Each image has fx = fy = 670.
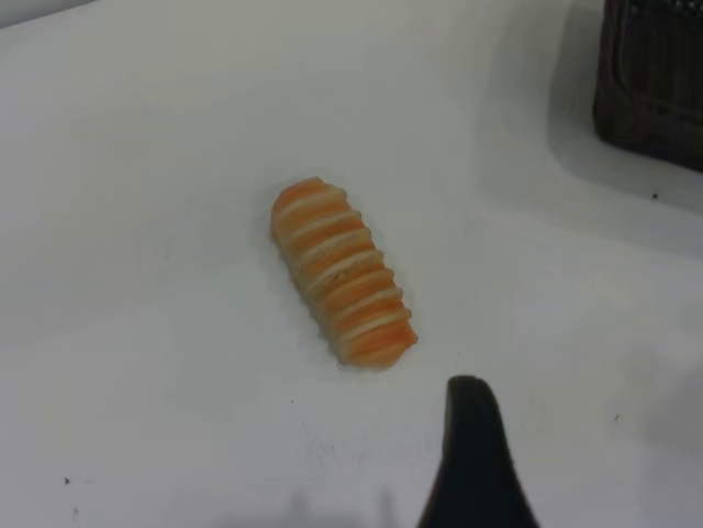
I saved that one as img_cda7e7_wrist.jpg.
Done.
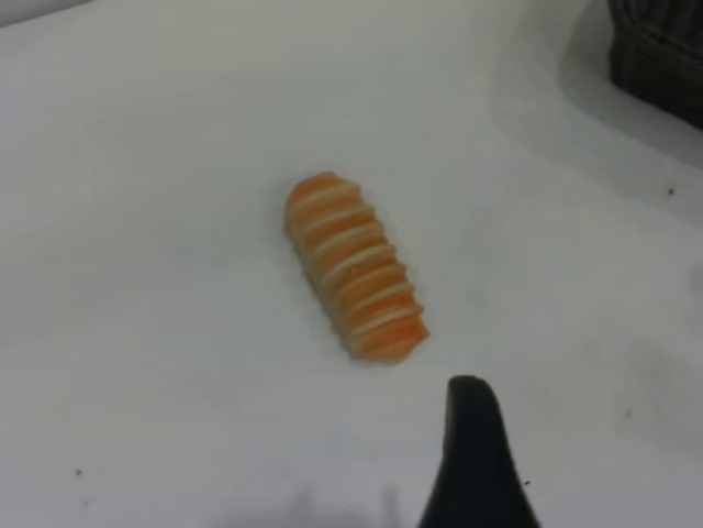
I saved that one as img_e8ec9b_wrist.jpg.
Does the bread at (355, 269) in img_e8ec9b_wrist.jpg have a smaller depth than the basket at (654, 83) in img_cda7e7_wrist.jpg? yes
